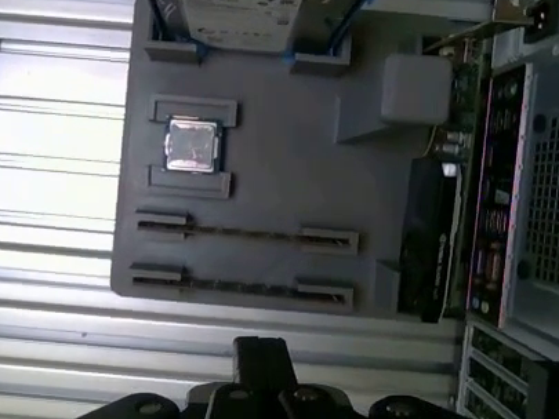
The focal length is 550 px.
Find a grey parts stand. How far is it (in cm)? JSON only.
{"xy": [290, 229], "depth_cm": 36.6}
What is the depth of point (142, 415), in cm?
10.3
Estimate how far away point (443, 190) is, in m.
0.294
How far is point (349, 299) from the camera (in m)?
0.346
